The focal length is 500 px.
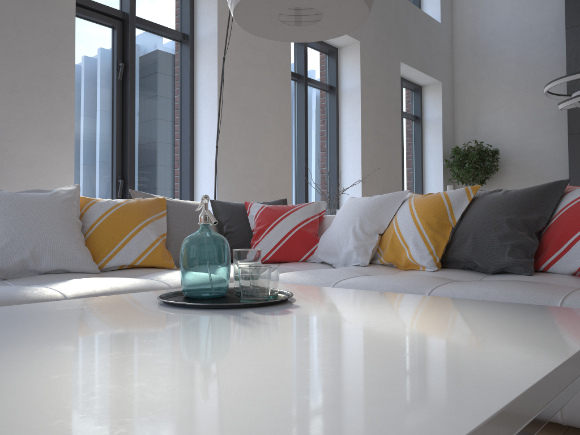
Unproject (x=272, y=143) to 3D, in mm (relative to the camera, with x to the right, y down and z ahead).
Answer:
(-173, -742, 5041)

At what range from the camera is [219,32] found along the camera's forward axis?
4.56m

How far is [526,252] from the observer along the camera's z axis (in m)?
2.07

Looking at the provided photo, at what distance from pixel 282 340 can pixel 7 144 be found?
310 centimetres

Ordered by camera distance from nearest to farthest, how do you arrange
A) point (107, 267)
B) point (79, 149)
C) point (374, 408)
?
point (374, 408), point (107, 267), point (79, 149)

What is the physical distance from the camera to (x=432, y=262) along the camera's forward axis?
89.7 inches

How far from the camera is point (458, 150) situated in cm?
772

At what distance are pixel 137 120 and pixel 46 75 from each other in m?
1.08

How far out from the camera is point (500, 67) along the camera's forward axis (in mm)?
7821

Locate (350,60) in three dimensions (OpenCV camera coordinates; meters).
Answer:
(0.76, -1.98, 6.37)

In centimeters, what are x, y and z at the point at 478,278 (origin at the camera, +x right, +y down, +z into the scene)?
(79, 26, 209)

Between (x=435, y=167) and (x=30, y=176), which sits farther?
(x=435, y=167)

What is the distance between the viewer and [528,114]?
24.7ft

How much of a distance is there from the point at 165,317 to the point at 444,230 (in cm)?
170

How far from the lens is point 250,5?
6.17 feet

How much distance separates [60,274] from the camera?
84.9 inches

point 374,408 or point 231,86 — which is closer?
point 374,408

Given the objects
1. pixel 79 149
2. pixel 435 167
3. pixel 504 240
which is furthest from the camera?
pixel 435 167

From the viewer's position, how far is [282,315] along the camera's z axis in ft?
3.28

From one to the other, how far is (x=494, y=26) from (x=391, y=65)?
7.65 feet

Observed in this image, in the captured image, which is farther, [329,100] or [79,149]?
[329,100]

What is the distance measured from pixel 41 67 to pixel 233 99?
1.72 m

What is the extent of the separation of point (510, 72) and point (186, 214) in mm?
6645
